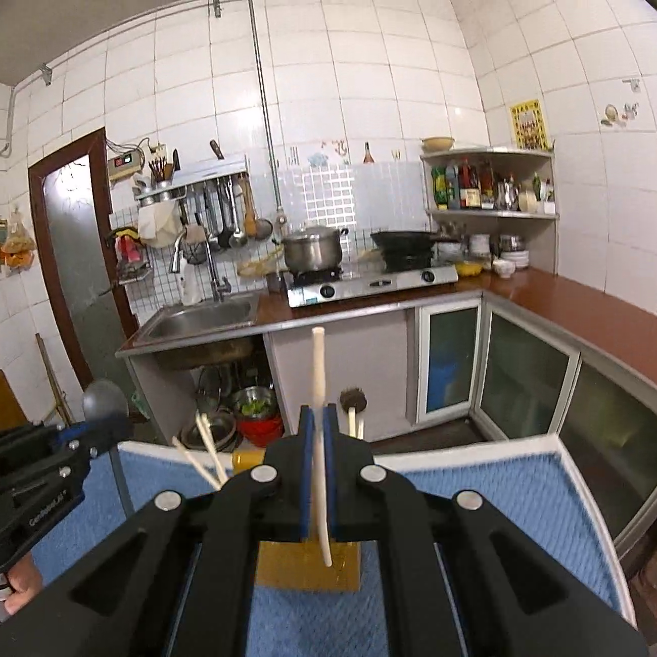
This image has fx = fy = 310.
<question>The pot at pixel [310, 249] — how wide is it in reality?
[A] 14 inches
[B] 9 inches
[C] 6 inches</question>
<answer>B</answer>
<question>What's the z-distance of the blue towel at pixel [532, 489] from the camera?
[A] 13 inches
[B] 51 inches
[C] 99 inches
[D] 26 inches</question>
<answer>A</answer>
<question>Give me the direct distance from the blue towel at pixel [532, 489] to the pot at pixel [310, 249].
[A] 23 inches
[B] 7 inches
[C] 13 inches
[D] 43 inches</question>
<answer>D</answer>
